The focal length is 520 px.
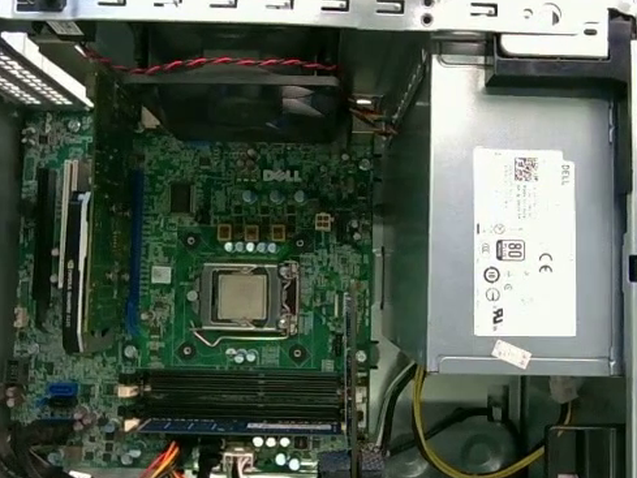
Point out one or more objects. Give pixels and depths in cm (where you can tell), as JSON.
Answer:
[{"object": "ram", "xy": [349, 357]}, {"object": "processor socket", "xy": [245, 298], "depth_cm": 34.5}, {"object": "power supply", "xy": [516, 253], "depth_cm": 21.4}]

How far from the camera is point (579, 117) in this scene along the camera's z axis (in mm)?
219

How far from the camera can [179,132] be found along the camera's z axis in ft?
0.936

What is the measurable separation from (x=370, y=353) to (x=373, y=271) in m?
0.056

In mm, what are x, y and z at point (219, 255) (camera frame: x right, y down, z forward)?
(-67, 12, 353)

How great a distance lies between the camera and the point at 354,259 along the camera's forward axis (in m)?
0.354

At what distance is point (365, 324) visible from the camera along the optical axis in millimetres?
349

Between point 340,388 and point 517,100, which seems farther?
point 340,388

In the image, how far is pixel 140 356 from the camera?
347 mm

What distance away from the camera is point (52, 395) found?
0.338m

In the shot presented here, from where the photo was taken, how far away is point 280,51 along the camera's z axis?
0.723 ft

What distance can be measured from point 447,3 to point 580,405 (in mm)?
211

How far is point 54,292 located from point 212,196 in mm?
127

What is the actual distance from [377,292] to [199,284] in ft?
0.395

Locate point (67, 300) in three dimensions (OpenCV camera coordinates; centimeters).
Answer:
(-13.8, 3.4, 28.1)

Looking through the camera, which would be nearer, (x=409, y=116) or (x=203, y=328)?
(x=409, y=116)

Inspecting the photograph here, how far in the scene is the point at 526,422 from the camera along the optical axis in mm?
343

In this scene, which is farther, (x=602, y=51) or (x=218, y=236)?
(x=218, y=236)
